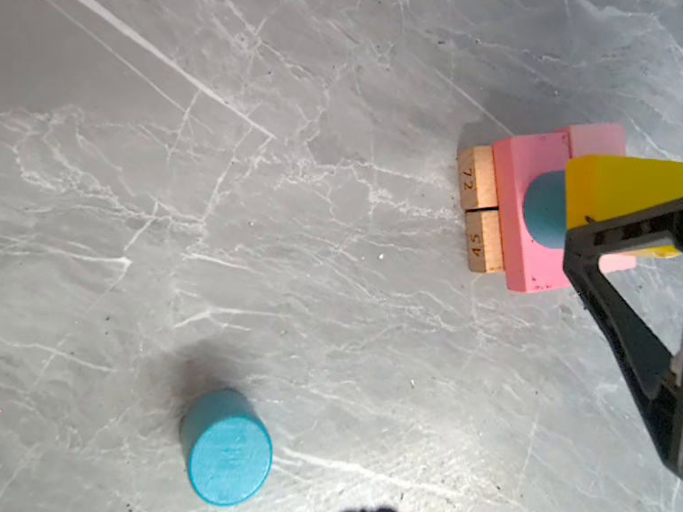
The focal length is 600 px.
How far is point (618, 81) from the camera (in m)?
0.30
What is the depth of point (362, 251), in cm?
25.1
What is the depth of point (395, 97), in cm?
25.9
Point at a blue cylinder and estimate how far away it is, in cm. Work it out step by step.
Position in the image: (226, 440)
Opposite edges: (185, 455), (269, 439)
Size in the image = sqrt((269 - 185)^2 + (455 - 439)^2) = 86 px
Real size: about 2.7 cm
Depth = focal length * real size / size in the image = 600 * 2.7 / 86 = 18.8 cm
